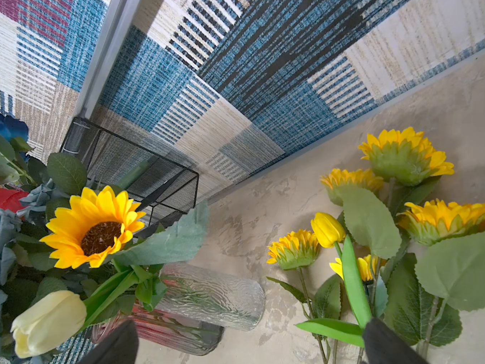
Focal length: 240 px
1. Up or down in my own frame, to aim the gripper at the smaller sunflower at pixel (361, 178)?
Down.
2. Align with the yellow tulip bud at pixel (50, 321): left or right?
Left.
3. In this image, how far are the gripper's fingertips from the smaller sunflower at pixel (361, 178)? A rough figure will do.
29 cm.
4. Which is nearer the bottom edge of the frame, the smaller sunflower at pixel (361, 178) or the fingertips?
The fingertips.
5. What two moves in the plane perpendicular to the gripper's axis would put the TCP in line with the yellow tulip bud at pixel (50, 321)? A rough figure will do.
Left by 14 cm; down by 6 cm.
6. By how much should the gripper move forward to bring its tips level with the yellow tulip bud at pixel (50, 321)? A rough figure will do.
5 cm.
